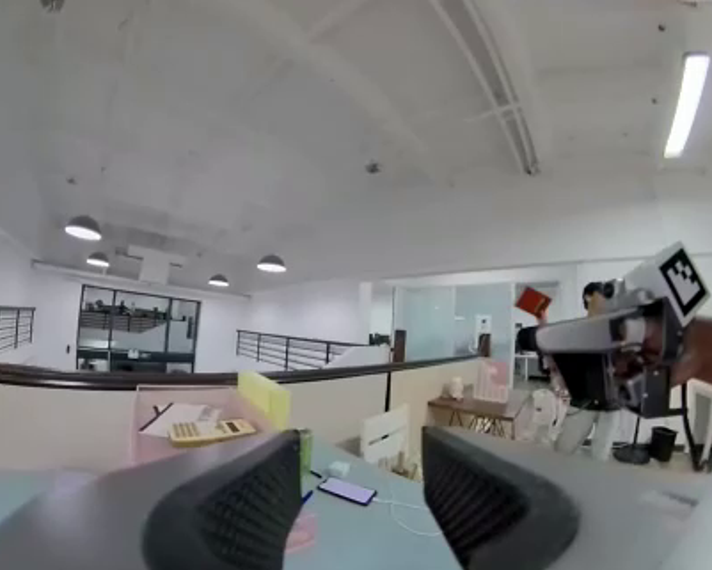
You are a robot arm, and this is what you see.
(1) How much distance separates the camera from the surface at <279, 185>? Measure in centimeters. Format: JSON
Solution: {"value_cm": 430.9}
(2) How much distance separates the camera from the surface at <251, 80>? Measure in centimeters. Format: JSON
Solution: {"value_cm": 235.0}
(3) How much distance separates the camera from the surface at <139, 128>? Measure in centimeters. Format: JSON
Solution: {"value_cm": 269.0}
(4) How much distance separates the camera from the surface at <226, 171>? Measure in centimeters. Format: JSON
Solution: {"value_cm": 383.3}
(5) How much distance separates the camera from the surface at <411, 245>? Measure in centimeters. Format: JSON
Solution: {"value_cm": 423.7}
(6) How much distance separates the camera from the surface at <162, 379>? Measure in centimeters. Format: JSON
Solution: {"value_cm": 65.8}
